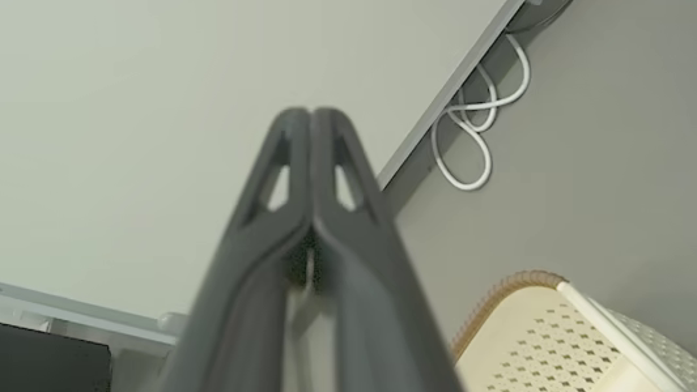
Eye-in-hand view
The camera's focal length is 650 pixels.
Question: For the spot at (602, 292) and the spot at (479, 187), whose distance to the camera is larger?
Answer: spot at (479, 187)

Question: Give me the depth of the spot at (33, 186). In centimetres, please. Round it. Leave out the unit.
Answer: 79

Question: From the camera's point of view, which is nearer: the spot at (77, 349) or the spot at (500, 67)?
Answer: spot at (500, 67)

Question: How far from the camera would you say the spot at (531, 1) is (centimetres)? Round it. Leave out the unit.
Answer: 80

Question: Estimate the camera's range to the spot at (676, 39). In centimetres, please. Round it. Leave out the unit.
Answer: 63

